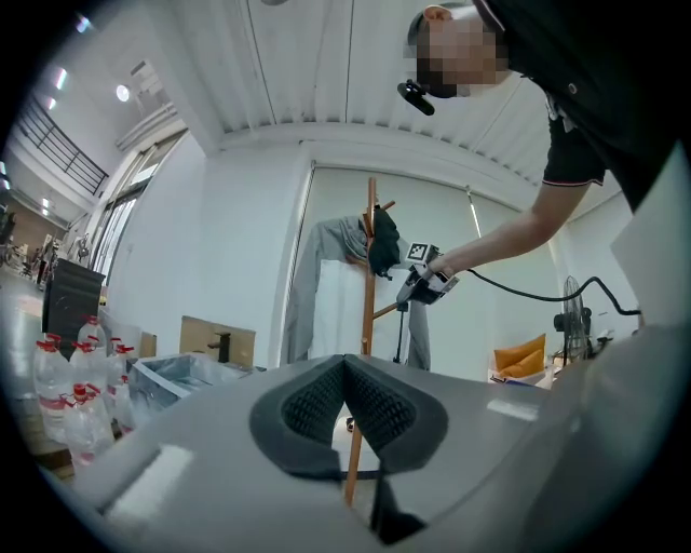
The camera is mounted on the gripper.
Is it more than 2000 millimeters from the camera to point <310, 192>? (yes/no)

No

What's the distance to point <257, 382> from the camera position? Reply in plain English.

Relative to the camera, point <257, 382> sits at a depth of 68 millimeters.

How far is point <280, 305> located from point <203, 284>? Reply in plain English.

Straight-line distance, point <280, 305> to point <203, 284>: 581 millimeters.

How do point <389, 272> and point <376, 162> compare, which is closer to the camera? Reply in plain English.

Between point <389, 272> and point <376, 162>, the one closer to the camera is point <389, 272>.

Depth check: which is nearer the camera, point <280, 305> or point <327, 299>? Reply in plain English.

Checking point <280, 305> against point <327, 299>, the one with less depth is point <327, 299>.

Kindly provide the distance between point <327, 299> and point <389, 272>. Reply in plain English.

Point <389, 272> lies at a distance from point <327, 299> of about 263 millimeters.

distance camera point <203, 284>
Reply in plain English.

The camera sees point <203, 284> at a depth of 913 millimeters.

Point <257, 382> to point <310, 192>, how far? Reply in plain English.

Point <310, 192> lies at a distance from point <257, 382> of about 1576 millimeters.

